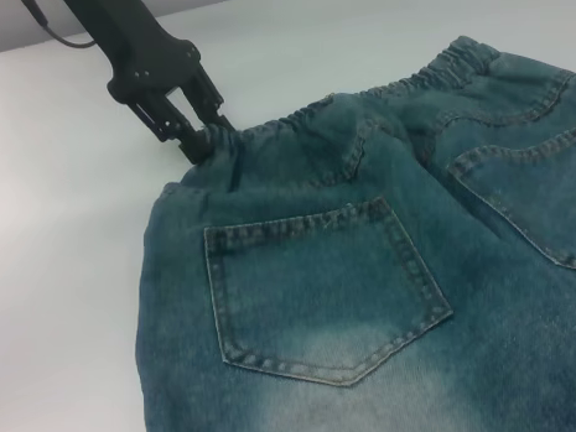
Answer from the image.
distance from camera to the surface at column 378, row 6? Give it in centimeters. About 74.0 cm
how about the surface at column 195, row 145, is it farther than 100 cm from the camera No
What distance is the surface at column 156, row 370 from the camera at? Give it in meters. About 0.363 m
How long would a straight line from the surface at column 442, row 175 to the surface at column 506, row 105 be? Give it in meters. About 0.094 m
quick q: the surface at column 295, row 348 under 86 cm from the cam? Yes
